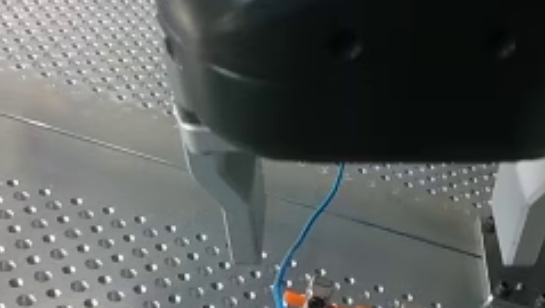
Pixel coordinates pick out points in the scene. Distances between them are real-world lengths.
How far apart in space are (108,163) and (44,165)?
0.04m

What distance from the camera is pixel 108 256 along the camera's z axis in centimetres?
41.1

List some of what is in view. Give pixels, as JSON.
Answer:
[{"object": "blue cable", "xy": [315, 215]}]

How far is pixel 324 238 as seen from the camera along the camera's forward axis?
18.67 inches

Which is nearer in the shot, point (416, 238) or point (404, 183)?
point (416, 238)

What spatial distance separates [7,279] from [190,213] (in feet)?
0.41

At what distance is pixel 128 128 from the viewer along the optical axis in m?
0.53

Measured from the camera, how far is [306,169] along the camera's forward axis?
1.777 feet

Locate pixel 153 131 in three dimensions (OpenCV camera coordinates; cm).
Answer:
(-8.9, -1.7, 53.5)

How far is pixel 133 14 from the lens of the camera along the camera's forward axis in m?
0.70

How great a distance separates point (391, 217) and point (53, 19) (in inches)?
13.96

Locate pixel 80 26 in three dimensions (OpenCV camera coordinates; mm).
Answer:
(-170, -113, 653)

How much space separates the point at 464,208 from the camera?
1.803 feet

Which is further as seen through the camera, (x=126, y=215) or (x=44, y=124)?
(x=44, y=124)

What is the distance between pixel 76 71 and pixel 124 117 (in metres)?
0.07

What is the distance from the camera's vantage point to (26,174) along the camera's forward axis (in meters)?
0.46

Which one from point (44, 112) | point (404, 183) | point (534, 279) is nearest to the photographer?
point (534, 279)

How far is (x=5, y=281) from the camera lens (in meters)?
0.38
